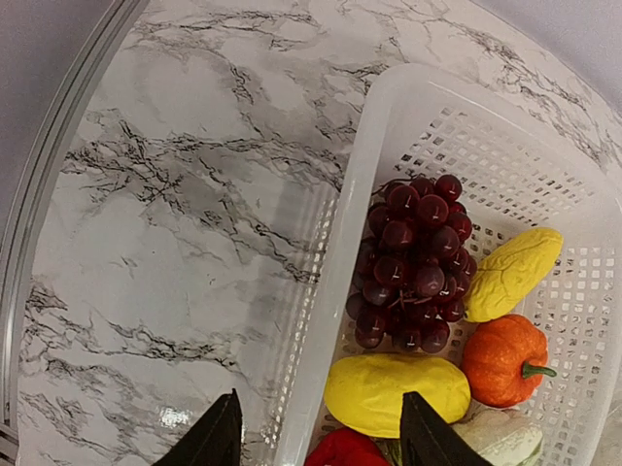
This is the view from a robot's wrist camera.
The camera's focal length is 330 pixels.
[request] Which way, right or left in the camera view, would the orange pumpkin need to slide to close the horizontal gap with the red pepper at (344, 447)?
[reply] Left
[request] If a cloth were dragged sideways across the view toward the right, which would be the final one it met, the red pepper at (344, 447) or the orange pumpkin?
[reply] The orange pumpkin
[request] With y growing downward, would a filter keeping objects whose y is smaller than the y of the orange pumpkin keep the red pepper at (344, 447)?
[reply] No
